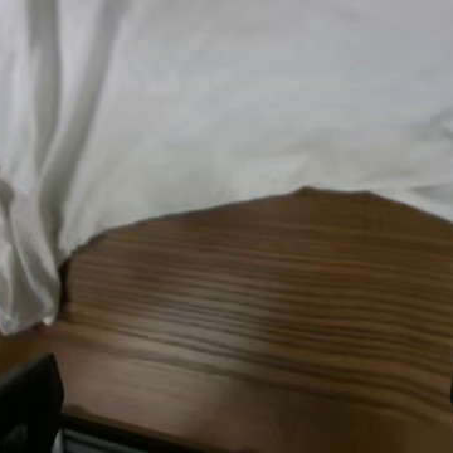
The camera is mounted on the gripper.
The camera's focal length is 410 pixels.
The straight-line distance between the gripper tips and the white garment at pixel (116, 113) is 314 millimeters.
